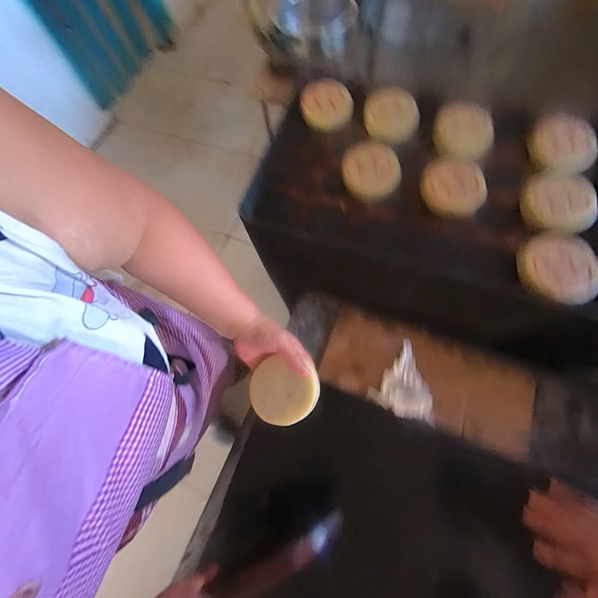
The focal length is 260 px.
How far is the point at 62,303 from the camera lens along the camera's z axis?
0.528 ft

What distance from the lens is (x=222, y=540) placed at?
1.545 ft

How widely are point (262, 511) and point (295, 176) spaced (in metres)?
0.667

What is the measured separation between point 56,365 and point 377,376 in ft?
1.719

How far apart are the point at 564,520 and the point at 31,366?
0.730 metres

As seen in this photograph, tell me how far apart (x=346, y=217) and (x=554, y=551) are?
0.639 meters

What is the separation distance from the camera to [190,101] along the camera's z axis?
5.826ft

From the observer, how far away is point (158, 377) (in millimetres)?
238

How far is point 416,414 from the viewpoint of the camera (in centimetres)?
50.8

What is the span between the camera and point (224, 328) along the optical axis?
1.242 feet

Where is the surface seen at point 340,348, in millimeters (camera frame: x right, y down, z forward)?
(97, 115, 600)

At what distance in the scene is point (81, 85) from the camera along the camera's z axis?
1.773m

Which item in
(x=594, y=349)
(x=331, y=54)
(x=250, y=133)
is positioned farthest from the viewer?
(x=250, y=133)

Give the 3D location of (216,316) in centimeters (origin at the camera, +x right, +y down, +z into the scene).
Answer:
(-11.7, 2.5, 36.6)

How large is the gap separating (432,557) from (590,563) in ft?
0.800

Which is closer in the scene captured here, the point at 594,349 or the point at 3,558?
the point at 3,558

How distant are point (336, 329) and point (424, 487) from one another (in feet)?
1.375

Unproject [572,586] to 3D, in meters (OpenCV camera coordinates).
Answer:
(0.439, 0.463, 0.414)

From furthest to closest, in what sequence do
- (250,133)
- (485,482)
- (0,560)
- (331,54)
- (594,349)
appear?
1. (250,133)
2. (331,54)
3. (485,482)
4. (594,349)
5. (0,560)

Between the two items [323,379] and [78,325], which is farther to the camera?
[323,379]

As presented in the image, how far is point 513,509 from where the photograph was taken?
0.525 meters

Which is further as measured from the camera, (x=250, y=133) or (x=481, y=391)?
(x=250, y=133)

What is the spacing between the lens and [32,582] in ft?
0.486
